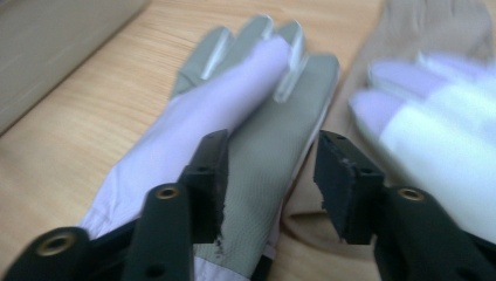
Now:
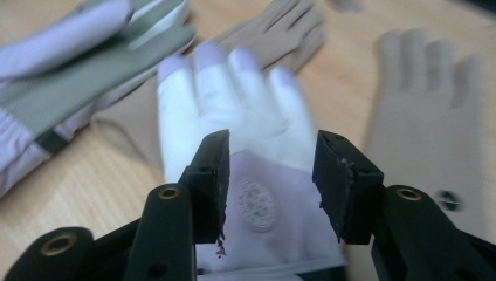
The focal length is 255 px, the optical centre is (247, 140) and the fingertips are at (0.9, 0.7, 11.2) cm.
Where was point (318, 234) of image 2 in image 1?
out of view
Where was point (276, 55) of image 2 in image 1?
[470, 49]
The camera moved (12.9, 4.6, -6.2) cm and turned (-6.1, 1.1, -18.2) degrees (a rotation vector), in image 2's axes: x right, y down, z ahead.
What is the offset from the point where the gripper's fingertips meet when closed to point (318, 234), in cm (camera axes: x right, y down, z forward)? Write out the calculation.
Match in image 1: out of view, so can't triangulate
Depth by eye ≈ 12.4 cm
Right of the camera = (x − centre x) × depth ÷ focal length = (318 − 247) × 12.4 ÷ 255 = 3.5 cm
Down from the camera = (y − centre y) × depth ÷ focal length = (234 − 140) × 12.4 ÷ 255 = 4.6 cm
From the fingertips = (right, down, depth) − fingertips = (3.5, 4.6, 12.4) − (0.9, 0.7, 11.2) = (2.6, 3.9, 1.2) cm
Would the fingertips close on that exact spot? no
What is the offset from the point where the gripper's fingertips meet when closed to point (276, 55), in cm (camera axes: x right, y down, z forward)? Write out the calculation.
Match in image 1: (470, 49)
Lens distortion: small
With the camera's turn undone = (470, 49) rotated by (6.1, -1.1, 18.2) degrees = (489, 95)
Disparity in x = 489 − 276 = 213 px
Pixels from centre = 489 − 247 = 242 px
Depth = (focal length × move right − pixels from centre × move ahead) ÷ disparity = (255 × 12.9 − 242 × (-6.2)) ÷ 213 = (3289.5 − (-1500.4)) ÷ 213 = 4789.9 ÷ 213 = 22.5 cm
Right of the camera = (x − centre x) × depth ÷ focal length = (276 − 247) × 22.5 ÷ 255 = 2.6 cm
Down from the camera = (y − centre y) × depth ÷ focal length = (55 − 140) × 22.5 ÷ 255 = -7.5 cm
From the fingertips = (right, down, depth) − fingertips = (2.6, -7.5, 22.5) − (0.9, 0.7, 11.2) = (1.7, -8.2, 11.3) cm
Would the fingertips close on that exact spot? no
